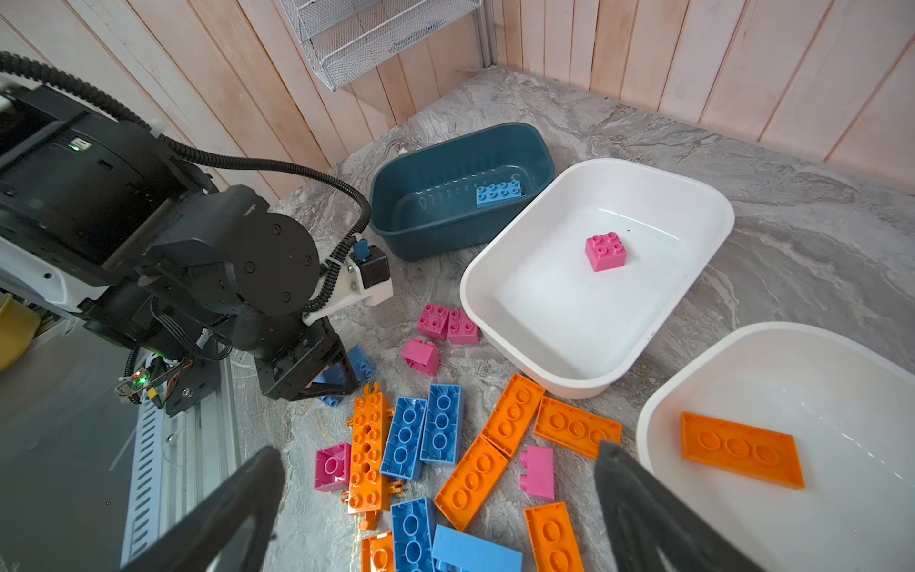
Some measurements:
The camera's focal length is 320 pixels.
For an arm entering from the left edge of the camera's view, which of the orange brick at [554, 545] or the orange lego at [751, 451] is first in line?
the orange brick
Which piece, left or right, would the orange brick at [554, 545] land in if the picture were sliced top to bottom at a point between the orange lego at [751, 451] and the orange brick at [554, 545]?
left
